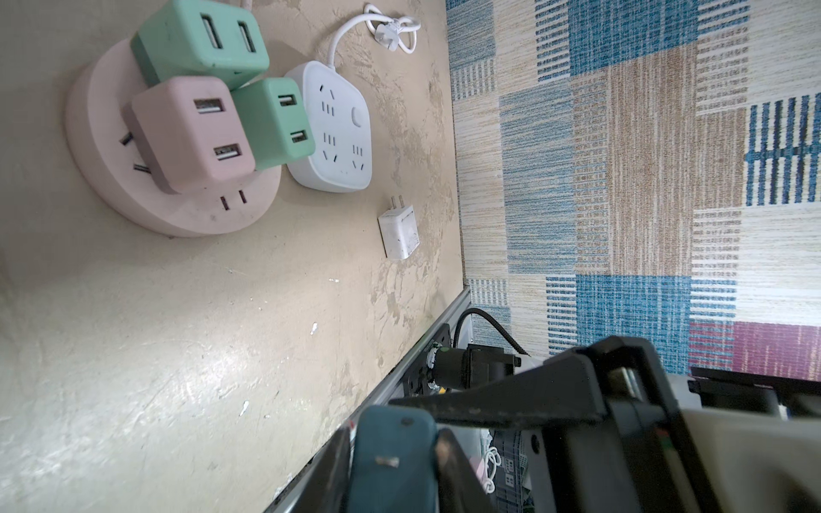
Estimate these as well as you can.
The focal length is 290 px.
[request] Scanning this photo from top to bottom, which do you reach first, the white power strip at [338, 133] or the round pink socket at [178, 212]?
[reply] the white power strip
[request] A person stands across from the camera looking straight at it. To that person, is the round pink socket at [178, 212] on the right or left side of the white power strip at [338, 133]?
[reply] right
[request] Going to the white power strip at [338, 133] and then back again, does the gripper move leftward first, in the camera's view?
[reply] yes
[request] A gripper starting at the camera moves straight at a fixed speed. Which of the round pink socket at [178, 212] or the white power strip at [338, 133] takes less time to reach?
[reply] the round pink socket
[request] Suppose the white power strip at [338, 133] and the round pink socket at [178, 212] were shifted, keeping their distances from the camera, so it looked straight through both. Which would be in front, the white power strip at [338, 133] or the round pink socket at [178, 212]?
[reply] the round pink socket
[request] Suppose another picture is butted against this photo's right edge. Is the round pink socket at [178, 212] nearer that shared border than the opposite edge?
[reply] no
